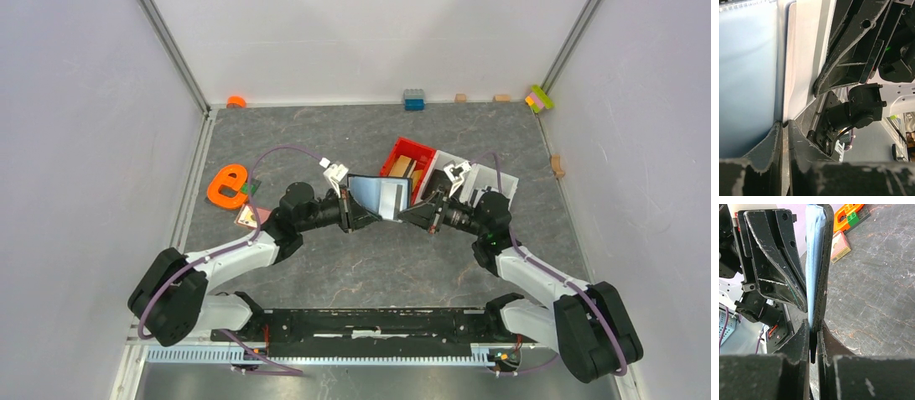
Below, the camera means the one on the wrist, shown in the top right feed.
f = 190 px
What is the distance that the fingertips are from the greyish-white credit card at pixel (804, 55)?
Options: 5 cm | 4 cm | 8 cm
Answer: 5 cm
